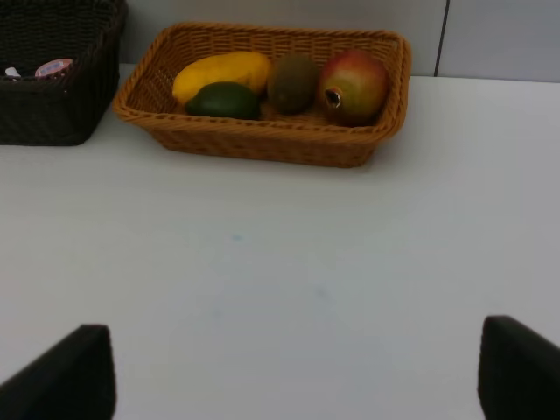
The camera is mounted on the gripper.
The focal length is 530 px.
From the tips of the fingers, how far is it to the orange basket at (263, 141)?
1) 0.242 m
2) 0.432 m
2

